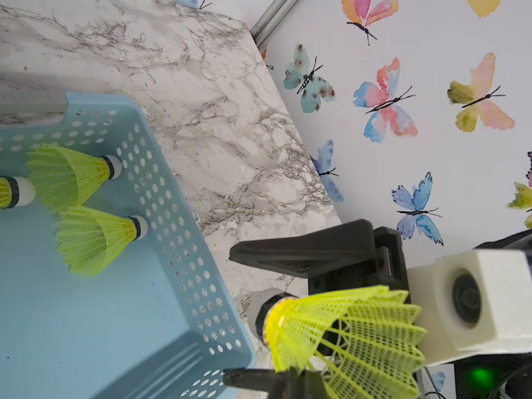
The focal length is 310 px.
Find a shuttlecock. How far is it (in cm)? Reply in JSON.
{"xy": [66, 175], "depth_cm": 29.6}
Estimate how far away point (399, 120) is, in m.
0.64
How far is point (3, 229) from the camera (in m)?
0.28
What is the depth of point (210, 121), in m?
0.52
